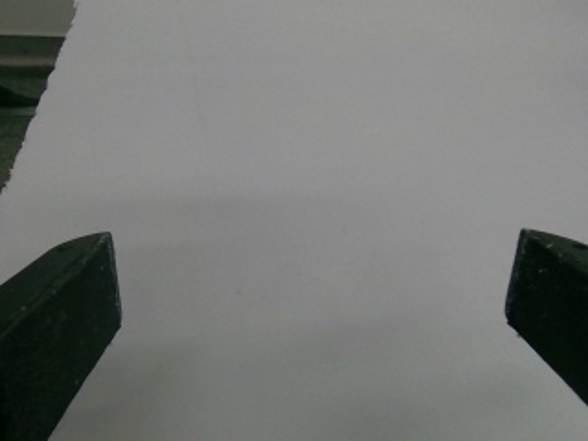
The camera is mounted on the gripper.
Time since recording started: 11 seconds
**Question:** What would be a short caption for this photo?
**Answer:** Gripper above a plain pale surface

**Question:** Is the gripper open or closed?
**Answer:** The gripper is open, with its two fingers wide apart.

**Question:** Distance from camera to the tabletop at (322, 138) minus distance to pixel (237, 250): what is it (mm)? No need to be exact.
**Answer:** Around 59 millimetres

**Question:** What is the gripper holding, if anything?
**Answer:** Nothing

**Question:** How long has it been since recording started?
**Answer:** It has been 11 seconds since recording started.

